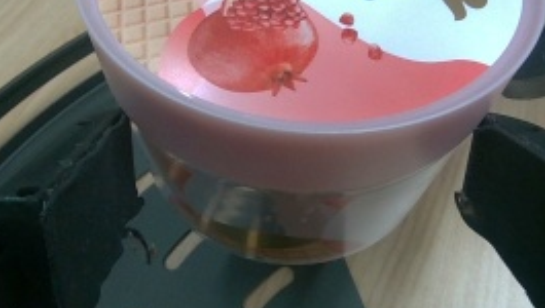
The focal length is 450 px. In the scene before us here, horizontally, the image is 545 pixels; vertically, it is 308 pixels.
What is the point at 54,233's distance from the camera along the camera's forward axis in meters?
0.066

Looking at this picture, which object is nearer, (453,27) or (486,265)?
(453,27)

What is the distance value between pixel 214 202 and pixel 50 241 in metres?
0.030

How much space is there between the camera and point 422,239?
0.200 metres

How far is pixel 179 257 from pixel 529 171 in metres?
0.157

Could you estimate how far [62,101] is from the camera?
0.794 ft

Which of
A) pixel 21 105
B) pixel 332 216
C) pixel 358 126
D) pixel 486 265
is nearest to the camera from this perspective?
pixel 358 126

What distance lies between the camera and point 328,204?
0.258 feet

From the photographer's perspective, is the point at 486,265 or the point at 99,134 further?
the point at 486,265

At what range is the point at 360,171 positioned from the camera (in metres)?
0.069

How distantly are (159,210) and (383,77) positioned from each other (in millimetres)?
167

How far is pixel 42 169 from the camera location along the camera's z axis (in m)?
0.071

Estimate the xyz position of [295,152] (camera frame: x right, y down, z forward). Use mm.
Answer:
(3, 0, 65)

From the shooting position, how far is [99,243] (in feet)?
0.261

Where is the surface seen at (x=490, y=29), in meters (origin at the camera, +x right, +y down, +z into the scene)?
(0.036, -0.020, 0.073)

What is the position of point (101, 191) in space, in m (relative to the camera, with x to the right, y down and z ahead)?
(-0.031, 0.007, 0.080)

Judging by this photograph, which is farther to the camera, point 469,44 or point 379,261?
point 379,261

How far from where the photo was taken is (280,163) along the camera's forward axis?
6.7 centimetres

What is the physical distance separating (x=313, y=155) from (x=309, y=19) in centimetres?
2.4

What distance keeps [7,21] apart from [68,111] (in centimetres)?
10.8

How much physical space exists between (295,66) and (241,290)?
0.472 feet

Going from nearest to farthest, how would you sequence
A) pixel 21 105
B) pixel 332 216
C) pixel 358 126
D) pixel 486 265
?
pixel 358 126
pixel 332 216
pixel 486 265
pixel 21 105

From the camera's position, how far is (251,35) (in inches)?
2.80
